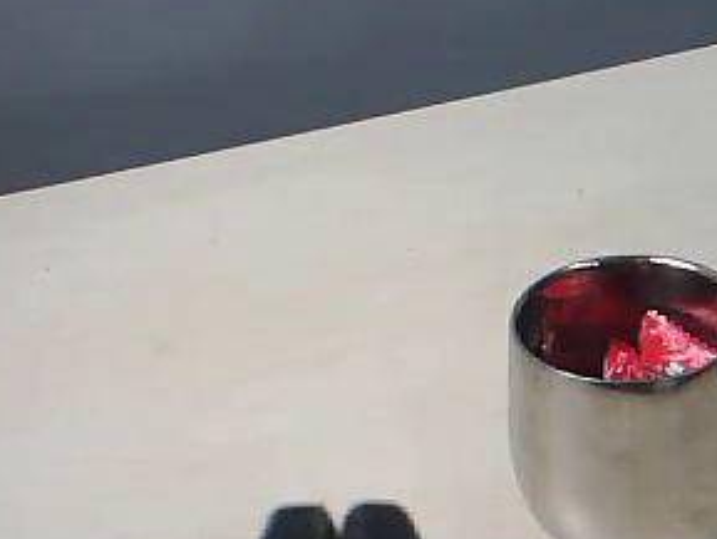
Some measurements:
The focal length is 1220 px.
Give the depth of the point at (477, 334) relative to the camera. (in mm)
Somewhere near 517 mm.
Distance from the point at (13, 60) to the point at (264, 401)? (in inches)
Around 19.7 in, point to point.
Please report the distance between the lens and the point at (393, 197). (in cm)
63.9 cm.
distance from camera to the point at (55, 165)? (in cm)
The point at (55, 165) sits about 94.0 cm away.
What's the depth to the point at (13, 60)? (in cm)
Around 89.6 cm.
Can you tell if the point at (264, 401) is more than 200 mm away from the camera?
Yes
